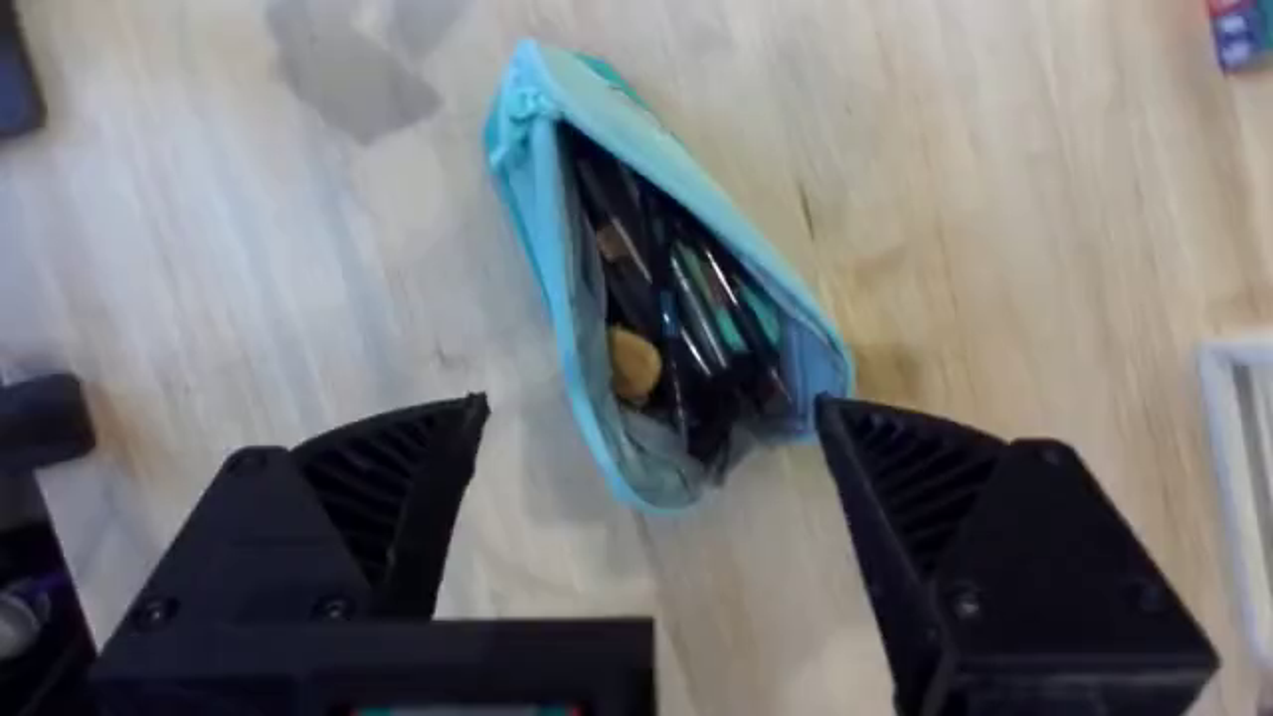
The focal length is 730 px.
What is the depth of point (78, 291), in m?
0.403
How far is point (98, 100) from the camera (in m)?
0.396
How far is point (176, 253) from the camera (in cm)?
40.1
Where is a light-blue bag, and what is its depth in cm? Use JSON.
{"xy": [563, 88], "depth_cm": 29.8}
